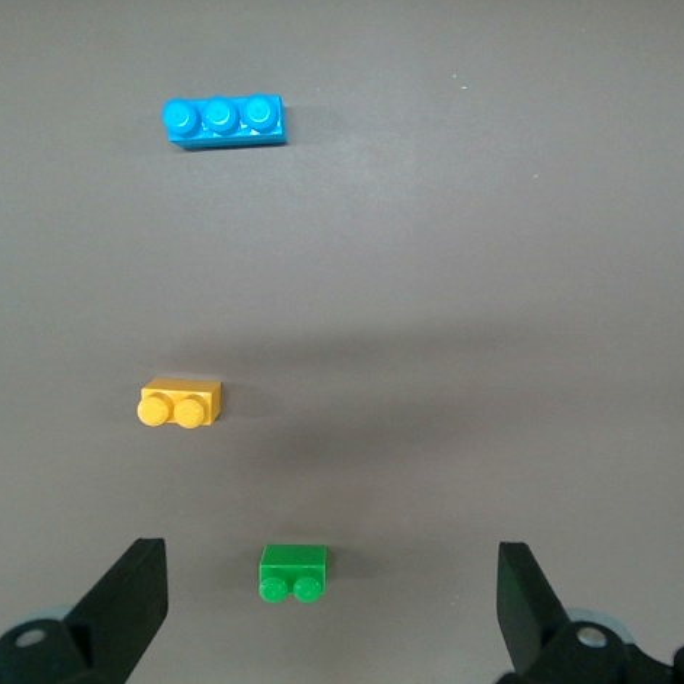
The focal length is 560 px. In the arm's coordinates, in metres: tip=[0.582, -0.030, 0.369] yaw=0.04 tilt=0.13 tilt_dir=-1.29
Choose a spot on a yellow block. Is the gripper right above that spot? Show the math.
Yellow block: pixel (179, 405)
Going straight down, the gripper lands at: (347, 325)
Gap right in the picture ~ -0.145 m
Gap up in the picture ~ -0.057 m
Picture right, in the arm's axes = (cos(yaw), sin(yaw)) = (cos(0.04), sin(0.04)) = (0.999, 0.040)
Picture up, in the arm's axes = (-sin(yaw), cos(yaw)) = (-0.040, 0.999)
Move = gap right * picture right + gap up * picture up = -0.145 * (0.999, 0.040) + (-0.057) * (-0.040, 0.999) = (-0.143, -0.063) m
New position = tip + move = (0.582, -0.030) + (-0.143, -0.063) = (0.439, -0.093) m
Distance to move = sqrt((-0.143)**2 + (-0.063)**2) = 0.156 m
Lined up (within 0.02 m)? 0.156 >= 0.02, so no
